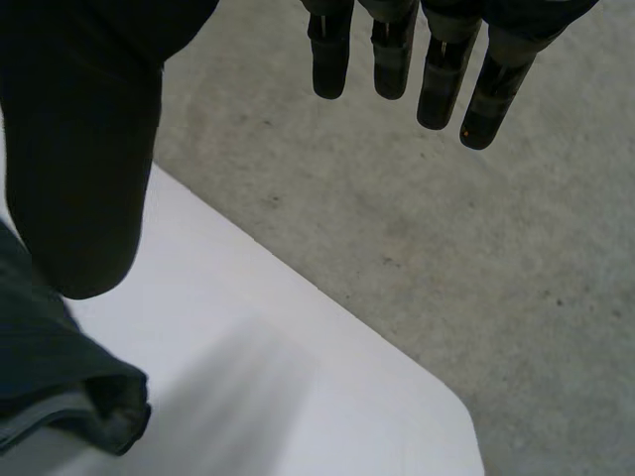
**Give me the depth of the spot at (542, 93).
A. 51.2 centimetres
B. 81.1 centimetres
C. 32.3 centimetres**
A. 51.2 centimetres

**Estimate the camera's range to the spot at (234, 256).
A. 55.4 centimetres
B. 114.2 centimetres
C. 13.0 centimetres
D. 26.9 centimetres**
A. 55.4 centimetres

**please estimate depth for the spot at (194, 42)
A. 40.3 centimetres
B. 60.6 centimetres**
B. 60.6 centimetres

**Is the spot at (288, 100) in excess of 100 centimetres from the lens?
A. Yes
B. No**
B. No

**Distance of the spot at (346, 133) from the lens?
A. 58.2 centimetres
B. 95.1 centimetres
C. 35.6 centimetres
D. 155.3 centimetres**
A. 58.2 centimetres

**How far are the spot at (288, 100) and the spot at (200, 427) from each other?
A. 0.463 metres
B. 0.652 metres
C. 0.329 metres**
A. 0.463 metres

